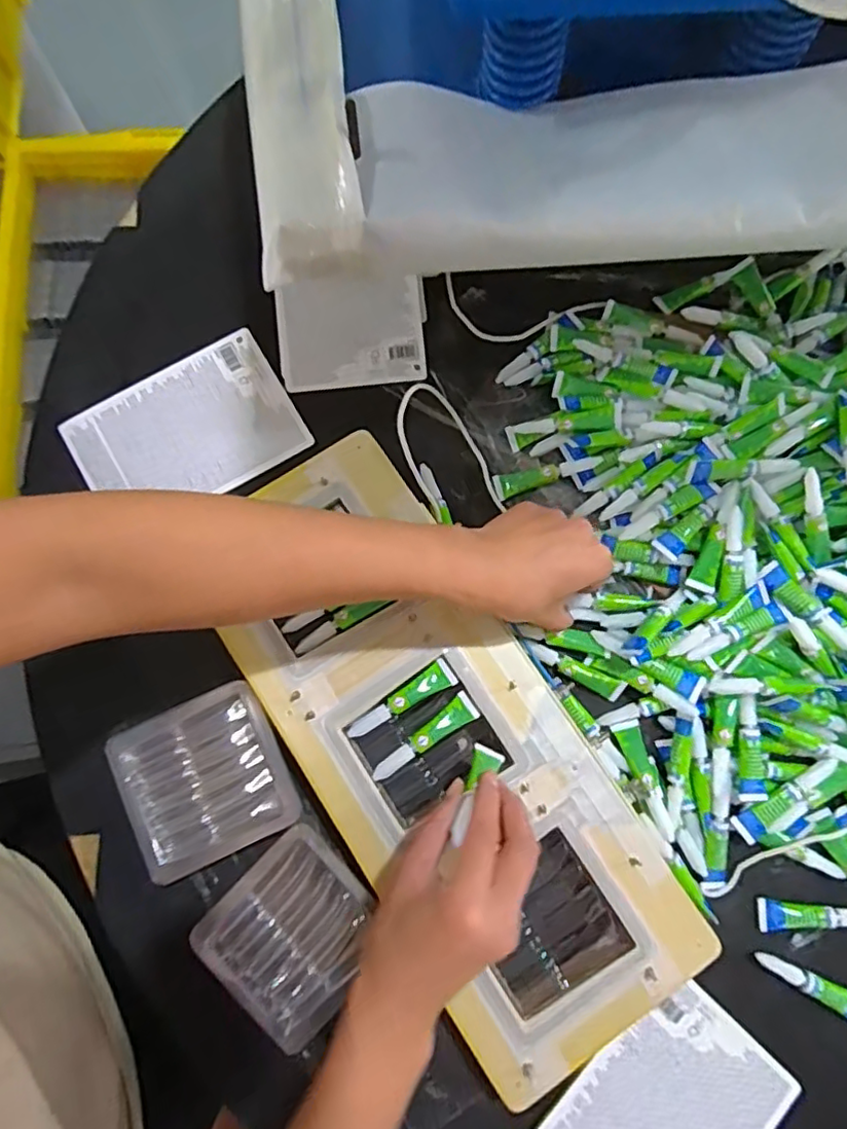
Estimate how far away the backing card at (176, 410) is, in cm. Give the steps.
Edge pixels: (87, 486), (282, 383)
Actual size ≈ 17.5 cm
Size in pixels = √((282 - 87)² + (486 - 383)²) = 221 px
Focal length ≈ 630 px
Depth = focal length × actual size / size in pixels = 630 × 17.5 / 221 = 49.9 cm
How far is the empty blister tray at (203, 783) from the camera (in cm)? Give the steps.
Edge pixels: (128, 817), (279, 746)
Actual size ≈ 11.5 cm
Size in pixels = √((279 - 128)² + (817 - 746)²) = 167 px
Depth = focal length × actual size / size in pixels = 630 × 11.5 / 167 = 43.4 cm
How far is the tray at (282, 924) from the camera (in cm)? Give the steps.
Edge pixels: (356, 877), (235, 1000)
Actual size ≈ 11.6 cm
Size in pixels = √((356 - 235)² + (1000 - 877)²) = 173 px
Depth = focal length × actual size / size in pixels = 630 × 11.6 / 173 = 42.2 cm
